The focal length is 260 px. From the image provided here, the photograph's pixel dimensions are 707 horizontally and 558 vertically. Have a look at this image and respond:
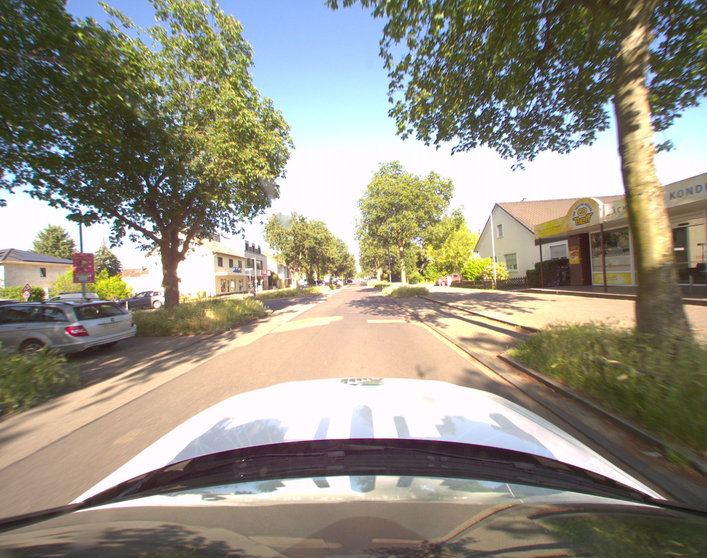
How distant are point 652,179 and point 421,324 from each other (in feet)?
21.0

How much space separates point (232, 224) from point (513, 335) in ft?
44.8

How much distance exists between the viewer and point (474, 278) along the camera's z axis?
2281 cm

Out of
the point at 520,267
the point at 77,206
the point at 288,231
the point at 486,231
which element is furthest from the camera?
the point at 288,231

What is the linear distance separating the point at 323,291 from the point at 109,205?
2683 cm

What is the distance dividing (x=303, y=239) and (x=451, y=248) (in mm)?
21710

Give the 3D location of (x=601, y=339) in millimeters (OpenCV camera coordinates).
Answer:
(3500, 883, 3807)

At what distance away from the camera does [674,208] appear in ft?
27.0

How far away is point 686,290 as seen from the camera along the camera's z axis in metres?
8.26

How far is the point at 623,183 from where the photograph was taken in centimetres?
341

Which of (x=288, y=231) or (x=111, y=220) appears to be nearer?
(x=111, y=220)

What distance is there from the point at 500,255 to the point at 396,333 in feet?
63.0

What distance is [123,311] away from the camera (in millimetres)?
7344

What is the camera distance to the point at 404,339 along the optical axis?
6.64 meters

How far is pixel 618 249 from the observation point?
43.0ft

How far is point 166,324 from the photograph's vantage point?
921 centimetres

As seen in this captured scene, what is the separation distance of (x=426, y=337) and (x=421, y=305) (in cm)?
743

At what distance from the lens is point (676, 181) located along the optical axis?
7707 mm

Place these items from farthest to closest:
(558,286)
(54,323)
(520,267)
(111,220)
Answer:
(520,267), (558,286), (111,220), (54,323)

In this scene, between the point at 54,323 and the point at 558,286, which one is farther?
the point at 558,286

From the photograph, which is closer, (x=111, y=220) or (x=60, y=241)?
(x=111, y=220)

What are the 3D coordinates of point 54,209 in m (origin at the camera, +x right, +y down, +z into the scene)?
(-11.97, -2.66, 10.43)

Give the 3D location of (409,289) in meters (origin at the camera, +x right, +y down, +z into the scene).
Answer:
(3.86, 0.92, 20.26)
